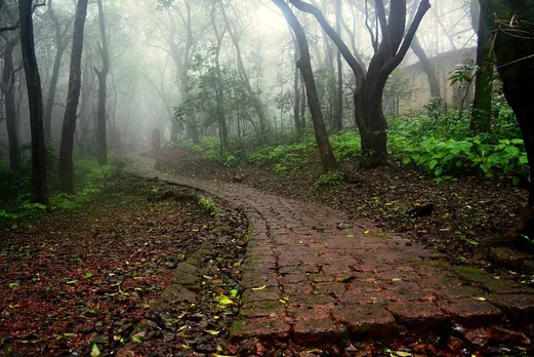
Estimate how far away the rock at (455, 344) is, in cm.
203.7
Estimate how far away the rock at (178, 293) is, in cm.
283.1
